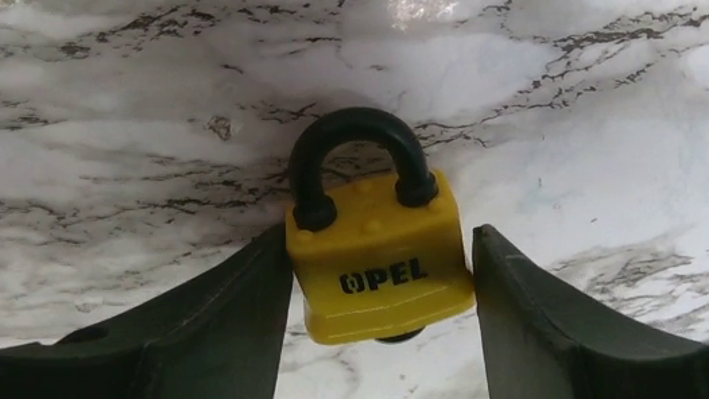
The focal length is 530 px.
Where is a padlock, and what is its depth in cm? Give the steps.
Location: (376, 248)
Opposite edges: (286, 242), (458, 208)
Size in the image = √((458 - 286)² + (242 - 208)²) = 175 px
True size ≈ 4.3 cm
Depth = focal length · true size / size in the image = 530 · 4.3 / 175 = 13.0 cm
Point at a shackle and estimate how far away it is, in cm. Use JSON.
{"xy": [349, 124], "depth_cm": 11.9}
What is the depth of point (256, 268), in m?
0.112
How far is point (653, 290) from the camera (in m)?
0.240
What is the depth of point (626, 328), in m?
0.076
